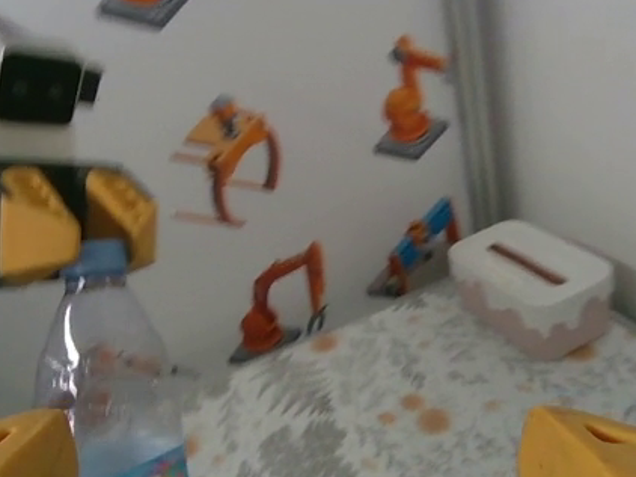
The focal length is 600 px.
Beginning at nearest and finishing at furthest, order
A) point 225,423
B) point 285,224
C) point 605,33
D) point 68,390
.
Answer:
point 68,390, point 605,33, point 225,423, point 285,224

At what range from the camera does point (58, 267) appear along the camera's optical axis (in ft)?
0.863

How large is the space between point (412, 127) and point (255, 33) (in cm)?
27.4

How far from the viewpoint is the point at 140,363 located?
0.267m

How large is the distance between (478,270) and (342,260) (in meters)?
0.228

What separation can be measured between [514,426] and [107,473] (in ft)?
1.708

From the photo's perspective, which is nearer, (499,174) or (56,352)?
(56,352)

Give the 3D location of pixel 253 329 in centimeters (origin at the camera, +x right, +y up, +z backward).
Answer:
(-10.0, -14.1, -92.5)

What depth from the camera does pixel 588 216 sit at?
32.82 inches

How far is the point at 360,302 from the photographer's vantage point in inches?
38.54

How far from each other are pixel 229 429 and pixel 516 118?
61.1 cm

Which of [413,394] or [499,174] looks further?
[499,174]

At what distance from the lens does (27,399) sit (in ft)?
2.730

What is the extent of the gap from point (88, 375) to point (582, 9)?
69.5 centimetres

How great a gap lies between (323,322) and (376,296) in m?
0.097

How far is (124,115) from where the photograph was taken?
73.6 centimetres

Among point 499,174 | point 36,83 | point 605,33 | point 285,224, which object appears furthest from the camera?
point 499,174

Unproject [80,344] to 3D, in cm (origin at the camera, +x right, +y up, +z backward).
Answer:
(-10.5, -4.7, -26.0)

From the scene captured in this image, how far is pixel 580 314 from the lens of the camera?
2.329ft

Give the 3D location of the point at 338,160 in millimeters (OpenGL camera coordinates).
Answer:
(29, 113, -866)

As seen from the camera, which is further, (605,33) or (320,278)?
(320,278)

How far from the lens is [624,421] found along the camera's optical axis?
0.631m

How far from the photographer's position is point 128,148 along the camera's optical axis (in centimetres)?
75.4
